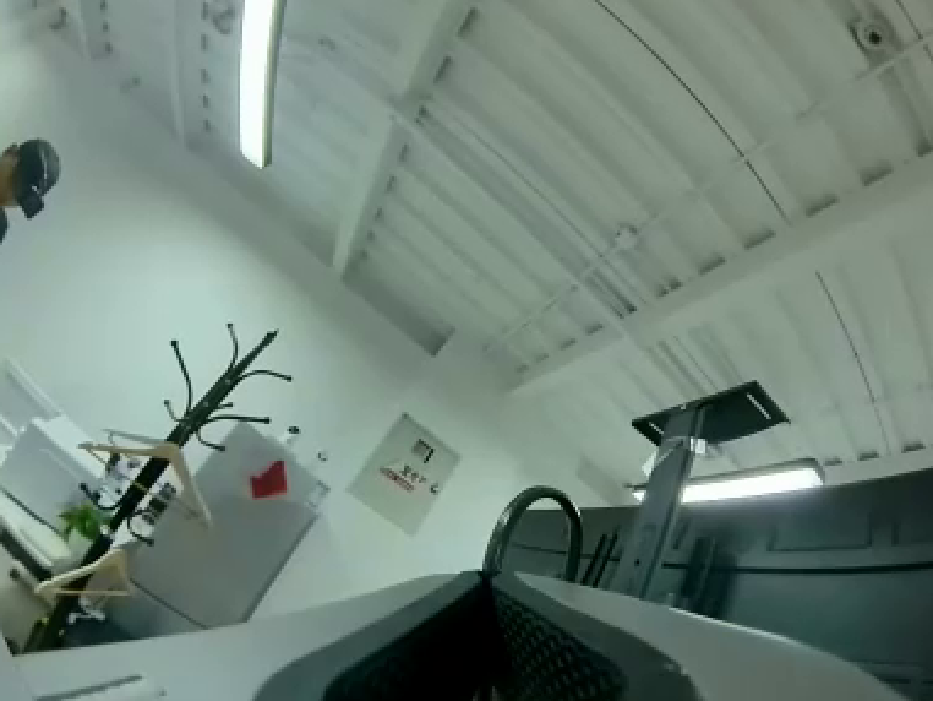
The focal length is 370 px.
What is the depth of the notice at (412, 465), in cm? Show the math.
Actual span ≈ 59.3 cm
Opposite edges: (378, 514), (435, 434)
Apparent span = √((435 − 378)² + (514 − 434)²) = 98 px
Distance from the camera = focal length × actual span / apparent span = 370 × 59.3 / 98 = 223.9 cm
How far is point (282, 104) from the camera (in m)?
1.650
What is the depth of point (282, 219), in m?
2.324
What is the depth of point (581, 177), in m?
1.380
